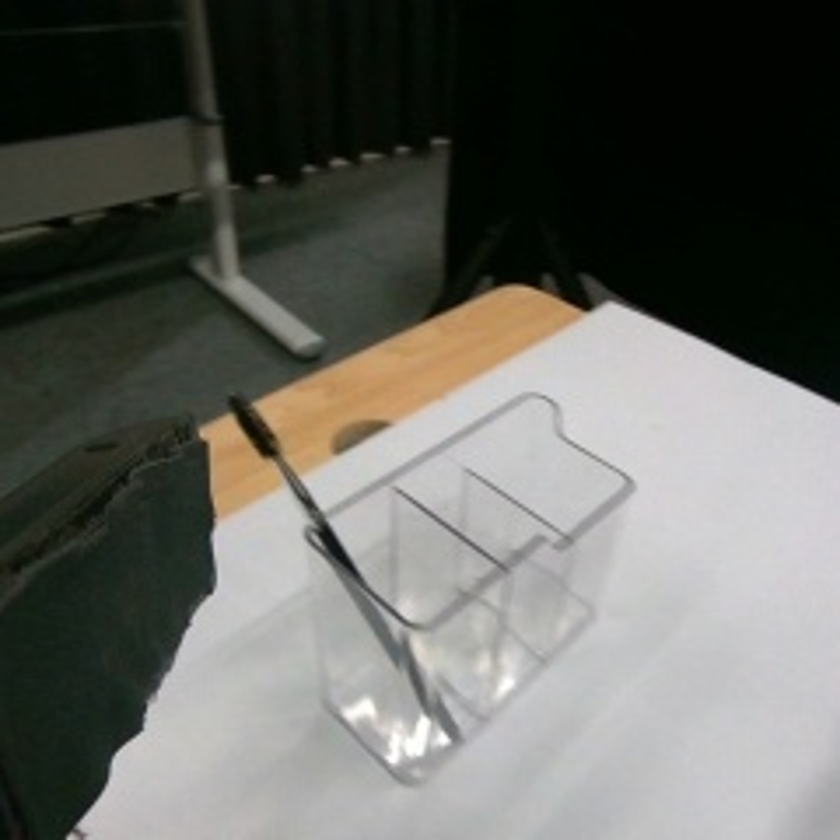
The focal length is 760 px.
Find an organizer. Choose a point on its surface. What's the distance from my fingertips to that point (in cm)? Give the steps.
Where the fingertips would meet: pixel (580, 464), depth: about 11.2 cm
Organizer: pixel (425, 656), depth: about 24.2 cm
Forward = object depth - fingertip depth = 24.2 - 11.2 = 13.0 cm
Right of the fingertips: about -3.7 cm
Down from the fingertips: about 6.9 cm
Distance = sqrt(forward^2 + right^2 + down^2) = sqrt(13.0^2 + (-3.7)^2 + 6.9^2) = 15.2 cm
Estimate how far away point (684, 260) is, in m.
1.369
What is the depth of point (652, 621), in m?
0.373
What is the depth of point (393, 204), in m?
2.290
